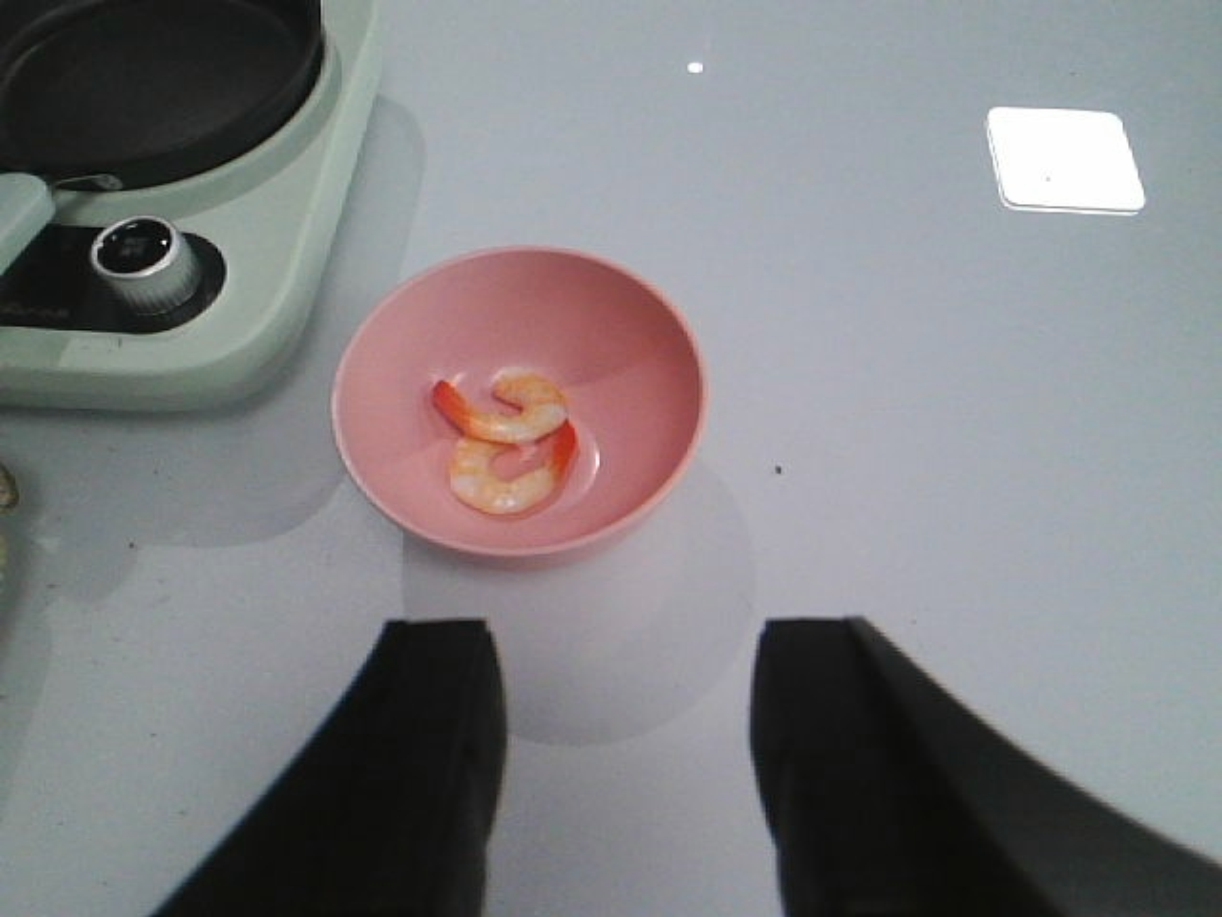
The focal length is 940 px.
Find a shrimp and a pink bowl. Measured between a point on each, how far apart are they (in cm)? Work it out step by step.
Shrimp: pixel (478, 486), depth ≈ 36.8 cm
Pink bowl: pixel (562, 314), depth ≈ 38.3 cm
Difference across the image ≈ 7.6 cm
Depth difference = 38.3 - 36.8 = 1.5 cm
Distance = √(difference across the image² + depth difference²) = √(7.6² + 1.5²) = 7.7 cm
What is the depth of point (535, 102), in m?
0.513
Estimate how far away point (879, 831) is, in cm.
8.0
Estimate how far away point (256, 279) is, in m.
0.364
